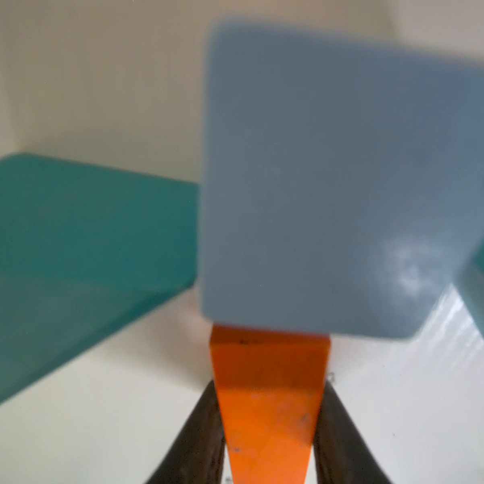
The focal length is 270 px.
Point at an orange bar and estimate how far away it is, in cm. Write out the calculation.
Position in the image: (261, 434)
Opposite edges: (219, 403), (318, 413)
Size in pixels = sqrt((318 - 219)**2 + (413 - 403)**2) = 100 px
Real size ~ 2.8 cm
Distance from the camera = focal length * real size / size in pixels = 270 * 2.8 / 100 = 7.6 cm
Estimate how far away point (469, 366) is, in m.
0.09
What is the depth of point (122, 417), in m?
0.11
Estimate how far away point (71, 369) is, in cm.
9.0
